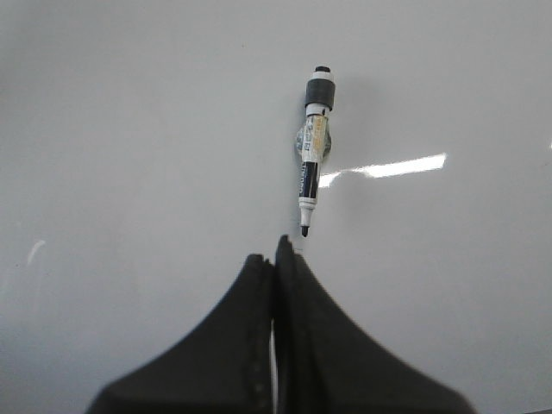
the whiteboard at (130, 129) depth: 368 mm
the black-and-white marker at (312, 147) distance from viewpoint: 337 mm
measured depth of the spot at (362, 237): 356 mm
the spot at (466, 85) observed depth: 367 mm
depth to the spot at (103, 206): 362 mm
